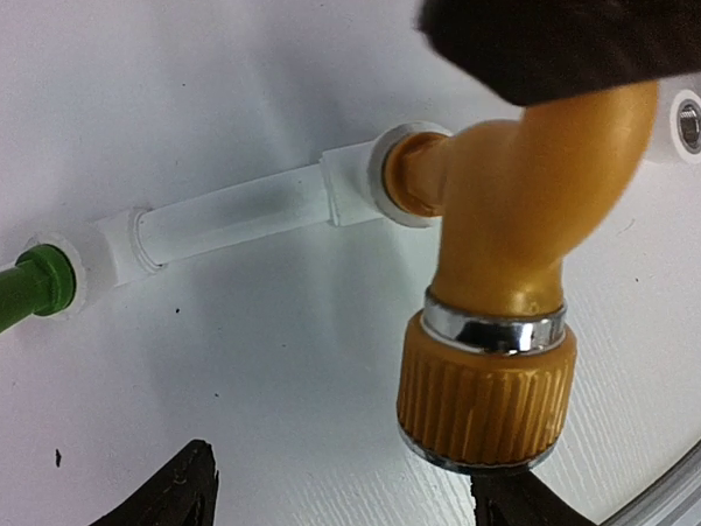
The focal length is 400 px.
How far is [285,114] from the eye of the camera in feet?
0.645

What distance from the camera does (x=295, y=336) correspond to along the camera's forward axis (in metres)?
0.179

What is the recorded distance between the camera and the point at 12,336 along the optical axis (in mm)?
179

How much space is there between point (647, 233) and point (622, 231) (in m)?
0.021

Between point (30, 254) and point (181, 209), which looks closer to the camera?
point (30, 254)

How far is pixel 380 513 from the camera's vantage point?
0.544 feet

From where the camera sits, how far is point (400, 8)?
0.682 feet

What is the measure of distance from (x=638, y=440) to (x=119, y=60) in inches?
15.44

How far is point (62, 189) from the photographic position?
0.193 metres

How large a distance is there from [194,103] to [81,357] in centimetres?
15.4

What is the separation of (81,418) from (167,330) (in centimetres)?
7.8

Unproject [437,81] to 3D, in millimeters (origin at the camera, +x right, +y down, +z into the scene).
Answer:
(48, -100, 199)

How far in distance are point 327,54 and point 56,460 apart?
0.284 meters

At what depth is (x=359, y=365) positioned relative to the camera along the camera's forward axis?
0.177m

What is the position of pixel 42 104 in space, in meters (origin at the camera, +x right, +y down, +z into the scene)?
(-0.214, -0.110, 0.203)

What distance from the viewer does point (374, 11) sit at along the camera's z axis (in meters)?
0.207

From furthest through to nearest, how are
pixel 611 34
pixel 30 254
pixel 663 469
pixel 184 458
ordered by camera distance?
pixel 663 469 > pixel 30 254 > pixel 184 458 > pixel 611 34

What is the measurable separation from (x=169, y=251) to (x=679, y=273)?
27.7 centimetres

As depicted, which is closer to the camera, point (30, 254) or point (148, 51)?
point (30, 254)

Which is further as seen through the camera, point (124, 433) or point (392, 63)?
point (392, 63)

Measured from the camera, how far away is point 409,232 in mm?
186

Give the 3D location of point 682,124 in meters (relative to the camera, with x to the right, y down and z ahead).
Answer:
(0.165, -0.068, 0.140)

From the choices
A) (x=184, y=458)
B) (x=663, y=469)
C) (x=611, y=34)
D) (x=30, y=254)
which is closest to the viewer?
(x=611, y=34)
